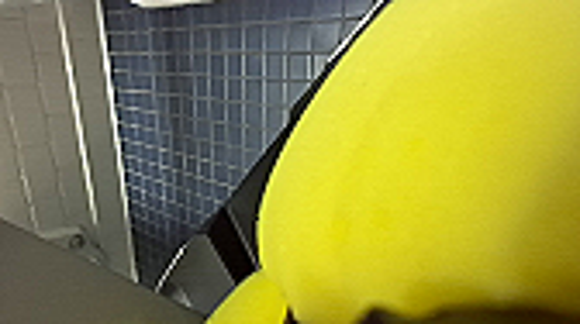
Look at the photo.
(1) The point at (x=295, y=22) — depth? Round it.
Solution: About 55 cm
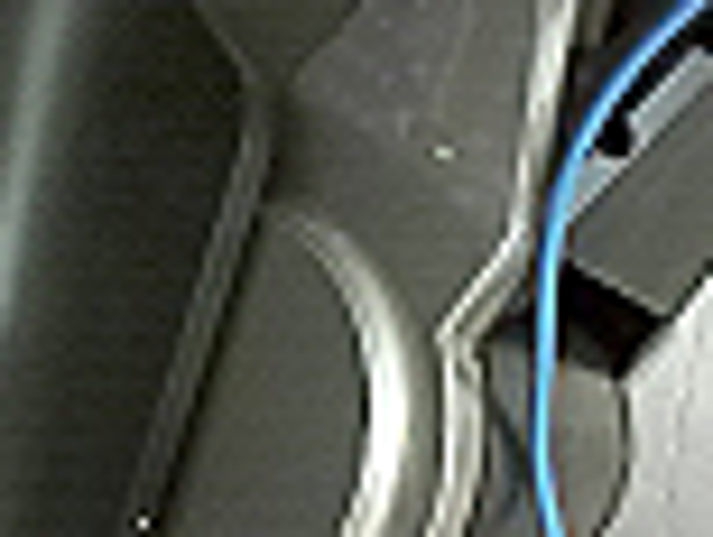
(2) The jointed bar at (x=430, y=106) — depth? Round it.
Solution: About 20 cm
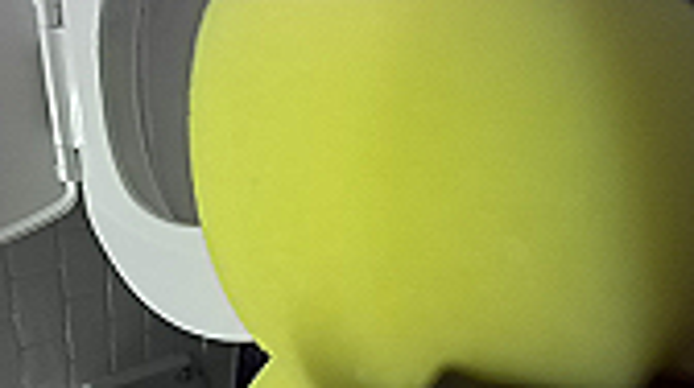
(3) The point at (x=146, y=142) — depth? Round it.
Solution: About 41 cm
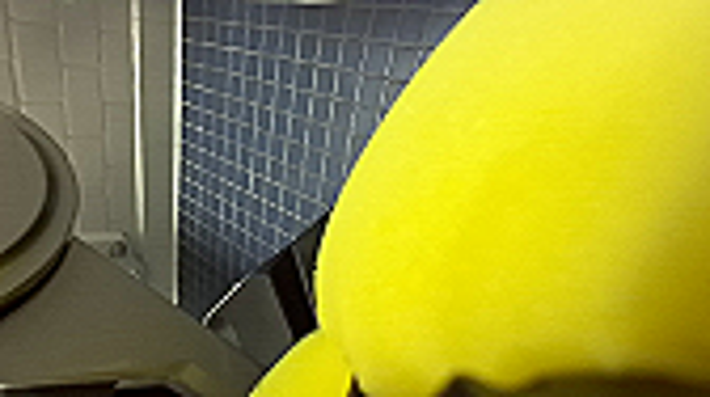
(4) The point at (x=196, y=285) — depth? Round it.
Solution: About 113 cm
